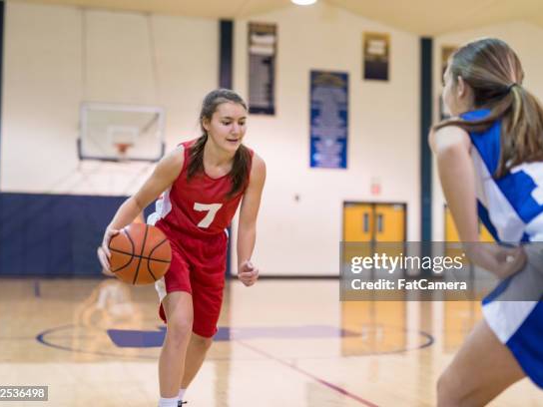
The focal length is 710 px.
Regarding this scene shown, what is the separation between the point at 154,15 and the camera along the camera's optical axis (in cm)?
1556

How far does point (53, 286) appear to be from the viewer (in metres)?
13.2

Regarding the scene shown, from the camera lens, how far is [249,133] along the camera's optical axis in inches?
627

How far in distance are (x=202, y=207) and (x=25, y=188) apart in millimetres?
12499

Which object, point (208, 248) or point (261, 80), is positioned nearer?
point (208, 248)

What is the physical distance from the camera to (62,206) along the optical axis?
49.2 feet

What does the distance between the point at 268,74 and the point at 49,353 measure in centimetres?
1133

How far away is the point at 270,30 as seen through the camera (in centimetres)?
1614

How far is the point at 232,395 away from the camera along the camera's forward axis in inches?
170

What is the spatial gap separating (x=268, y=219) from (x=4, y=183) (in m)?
5.65

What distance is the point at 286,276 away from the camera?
635 inches

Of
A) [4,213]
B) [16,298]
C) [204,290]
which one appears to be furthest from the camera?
[4,213]

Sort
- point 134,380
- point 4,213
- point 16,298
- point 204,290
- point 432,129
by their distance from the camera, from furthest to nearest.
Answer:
point 4,213 → point 16,298 → point 134,380 → point 204,290 → point 432,129

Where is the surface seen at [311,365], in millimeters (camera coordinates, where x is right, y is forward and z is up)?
(309, 5421, -1240)

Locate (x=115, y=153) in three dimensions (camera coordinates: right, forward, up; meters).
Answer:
(-3.26, 14.87, 1.05)

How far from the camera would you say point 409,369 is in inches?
206

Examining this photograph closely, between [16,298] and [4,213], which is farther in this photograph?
[4,213]

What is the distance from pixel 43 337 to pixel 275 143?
10.1m

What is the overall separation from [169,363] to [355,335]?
166 inches

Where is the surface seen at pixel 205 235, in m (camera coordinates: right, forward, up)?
(-0.33, 3.51, -0.16)

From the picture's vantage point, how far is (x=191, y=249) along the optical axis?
11.4 ft

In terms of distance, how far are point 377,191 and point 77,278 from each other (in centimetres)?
708

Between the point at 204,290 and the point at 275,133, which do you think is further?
the point at 275,133
